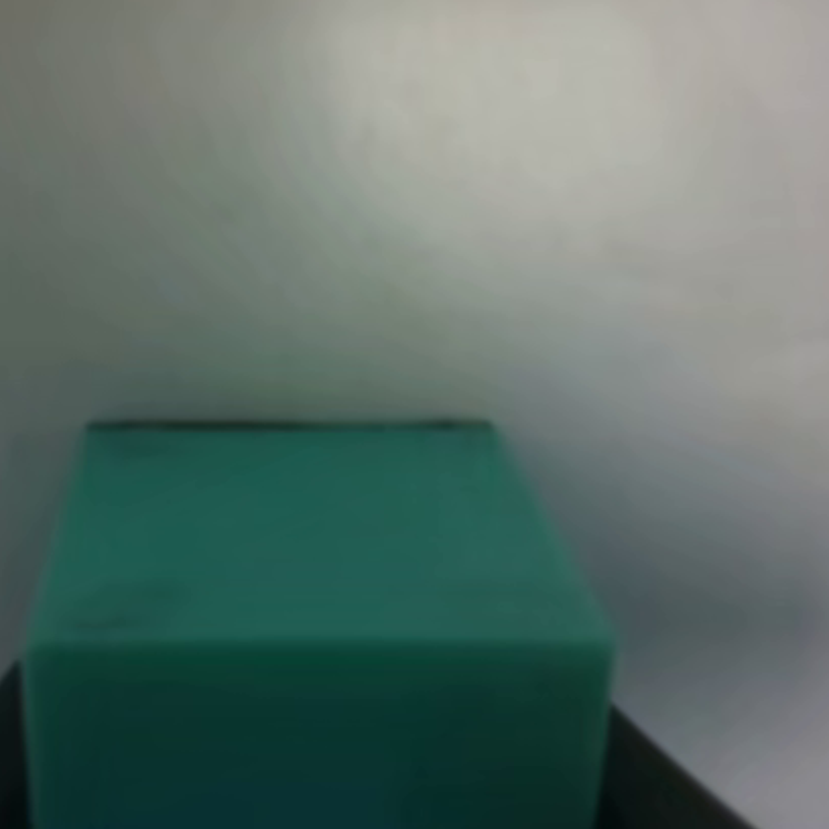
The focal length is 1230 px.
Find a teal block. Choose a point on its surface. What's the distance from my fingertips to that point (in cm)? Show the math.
Where the fingertips would meet: at (299, 708), depth ≈ 12.4 cm
Teal block: at (315, 667), depth ≈ 8.7 cm
Ahead = object depth - fingertip depth = 8.7 - 12.4 = -3.7 cm
Right of the fingertips ≈ 0.0 cm
Down from the fingertips ≈ -1.2 cm
Straight-line distance = √(ahead² + right² + down²) = √((-3.7)² + 0.0² + (-1.2)²) = 3.9 cm
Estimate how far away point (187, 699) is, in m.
0.088
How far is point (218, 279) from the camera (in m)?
0.116
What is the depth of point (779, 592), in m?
0.129
